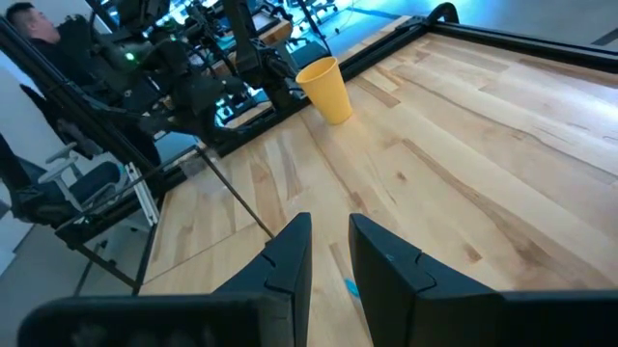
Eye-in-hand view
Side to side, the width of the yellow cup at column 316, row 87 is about 66 millimeters.
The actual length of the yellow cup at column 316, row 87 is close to 124 millimeters.
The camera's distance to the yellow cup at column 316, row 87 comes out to 556 millimeters.
